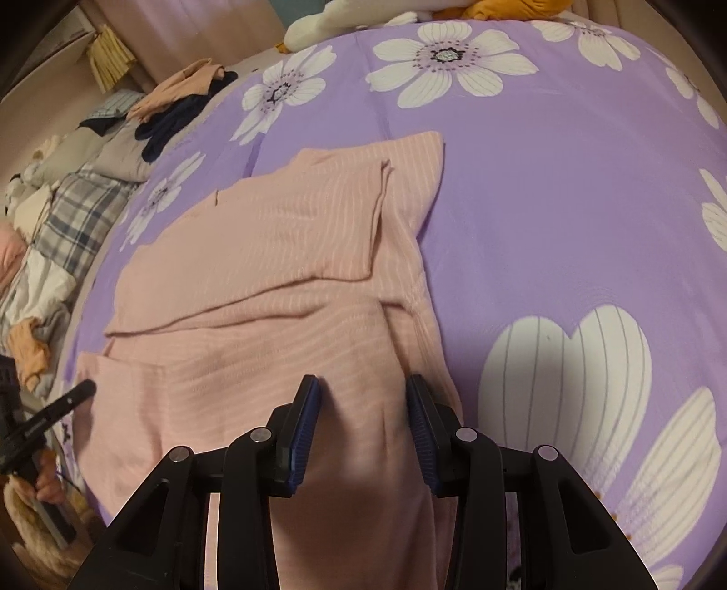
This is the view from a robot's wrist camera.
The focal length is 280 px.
[request] What's the range from the camera to the spot at pixel (x=204, y=288) (inches)? Leave out the unit.
[reply] 7.5
[request] Tell me which of the spot at pixel (x=542, y=252) and the spot at pixel (x=296, y=531) is more distant from the lens.
[reply] spot at pixel (x=542, y=252)
[request] Any idea how far the spot at pixel (x=150, y=428) is from the spot at pixel (x=277, y=441) (inches)? Leave out the unit.
[reply] 5.9
[request] Would the spot at pixel (x=202, y=349) be farther from the viewpoint than the spot at pixel (x=277, y=441)? Write 1 for yes and 0 for no.
[reply] 1
[request] Estimate the camera's range to the spot at pixel (x=420, y=243). Answer in inches. Leave out the unit.
[reply] 6.0
[request] Depth estimate for the spot at pixel (x=150, y=428), please. Answer in inches. Leave out the unit.
[reply] 5.7
[request] What's the straight distance from the spot at pixel (x=542, y=252) over to the spot at pixel (x=202, y=349) (inches)? Leave out the unit.
[reply] 8.5
